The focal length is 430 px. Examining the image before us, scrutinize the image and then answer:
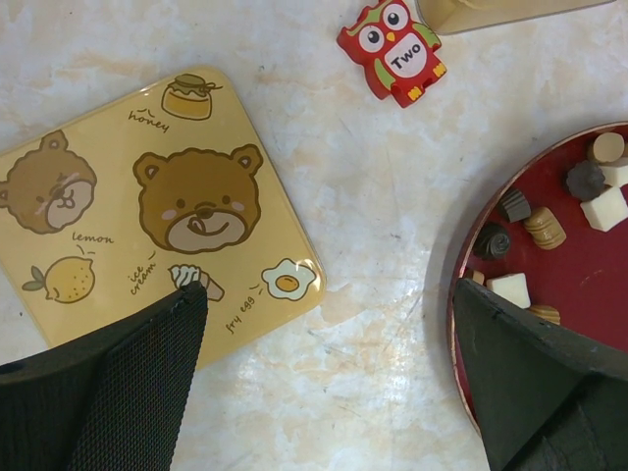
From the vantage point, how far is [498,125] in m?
0.32

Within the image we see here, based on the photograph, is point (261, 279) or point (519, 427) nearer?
point (519, 427)

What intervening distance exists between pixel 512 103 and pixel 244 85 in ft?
0.67

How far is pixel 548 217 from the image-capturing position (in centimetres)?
30.9

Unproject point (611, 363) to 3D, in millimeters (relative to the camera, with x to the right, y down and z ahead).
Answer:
(54, 23, 74)

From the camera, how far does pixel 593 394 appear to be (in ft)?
0.22

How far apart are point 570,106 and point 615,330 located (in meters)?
0.19

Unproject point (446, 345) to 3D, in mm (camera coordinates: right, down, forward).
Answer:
(105, 87, 330)

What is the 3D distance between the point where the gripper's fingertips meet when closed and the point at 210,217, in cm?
15.9

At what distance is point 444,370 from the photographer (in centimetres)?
33.2

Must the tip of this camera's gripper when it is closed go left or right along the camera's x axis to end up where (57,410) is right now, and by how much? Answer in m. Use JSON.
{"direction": "left", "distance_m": 0.047}

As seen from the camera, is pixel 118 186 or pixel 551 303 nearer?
pixel 118 186

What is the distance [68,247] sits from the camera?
27.6 centimetres

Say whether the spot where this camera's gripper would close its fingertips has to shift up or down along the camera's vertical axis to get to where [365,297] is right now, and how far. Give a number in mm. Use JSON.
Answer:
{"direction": "down", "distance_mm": 28}

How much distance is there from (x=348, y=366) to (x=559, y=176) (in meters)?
0.22

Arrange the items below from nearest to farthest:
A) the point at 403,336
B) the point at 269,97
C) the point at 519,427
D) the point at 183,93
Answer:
the point at 519,427
the point at 183,93
the point at 269,97
the point at 403,336

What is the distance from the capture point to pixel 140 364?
9.8 cm

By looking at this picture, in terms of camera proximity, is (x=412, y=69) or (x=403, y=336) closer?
(x=412, y=69)

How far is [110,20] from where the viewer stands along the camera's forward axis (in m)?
0.28

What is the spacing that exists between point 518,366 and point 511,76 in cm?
29.1

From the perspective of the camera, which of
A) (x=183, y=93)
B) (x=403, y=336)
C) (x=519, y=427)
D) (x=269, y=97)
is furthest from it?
(x=403, y=336)

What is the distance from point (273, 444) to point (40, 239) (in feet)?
0.70

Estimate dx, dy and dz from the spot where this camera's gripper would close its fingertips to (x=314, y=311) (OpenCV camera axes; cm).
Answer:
(-0.5, 3.7, 16.5)

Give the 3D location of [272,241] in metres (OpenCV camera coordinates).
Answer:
(-0.028, 0.004, 0.293)

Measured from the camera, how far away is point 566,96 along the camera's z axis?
32.7 cm

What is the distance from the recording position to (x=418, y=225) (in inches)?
12.56

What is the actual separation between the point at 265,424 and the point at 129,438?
0.801ft
